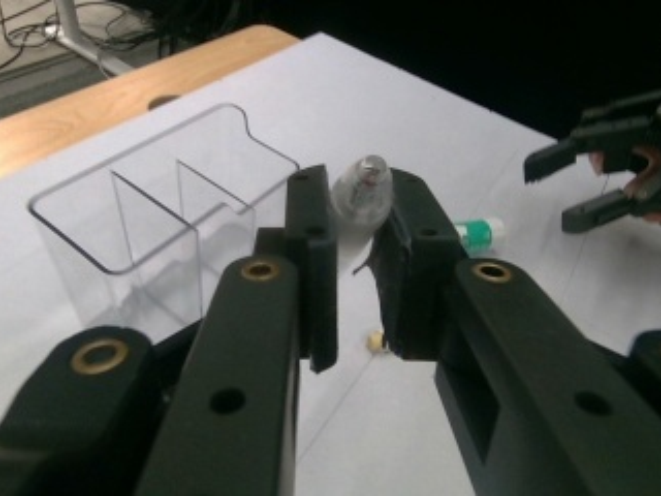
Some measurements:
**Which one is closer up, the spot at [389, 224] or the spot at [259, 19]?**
spot at [389, 224]

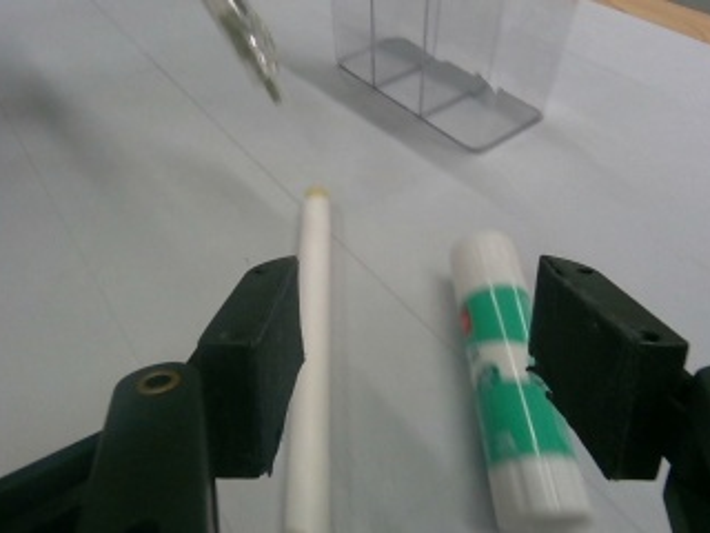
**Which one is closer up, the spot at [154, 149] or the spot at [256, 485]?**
spot at [256, 485]

